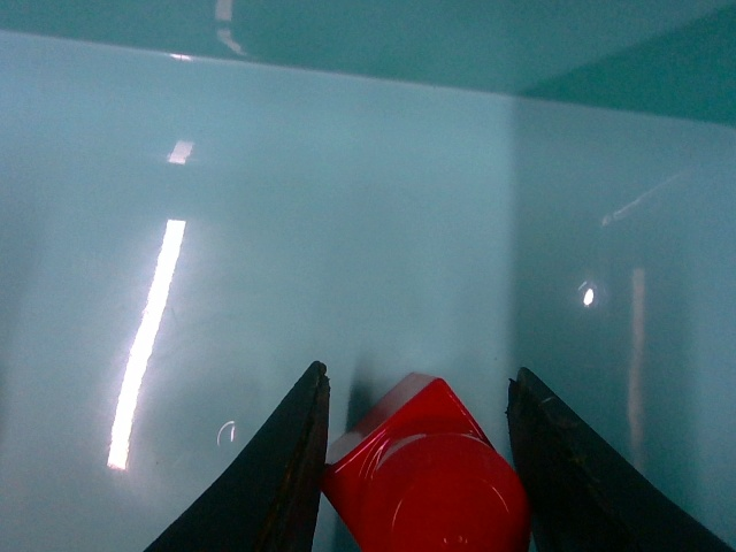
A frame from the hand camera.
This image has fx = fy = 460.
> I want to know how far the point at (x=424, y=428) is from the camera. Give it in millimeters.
87 millimeters
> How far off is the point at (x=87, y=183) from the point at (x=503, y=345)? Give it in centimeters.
11.9 centimeters
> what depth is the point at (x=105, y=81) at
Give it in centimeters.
12.8 centimeters
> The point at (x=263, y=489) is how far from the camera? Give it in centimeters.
6.5 centimeters
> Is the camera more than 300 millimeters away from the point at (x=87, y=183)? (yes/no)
No
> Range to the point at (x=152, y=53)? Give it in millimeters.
129 millimeters
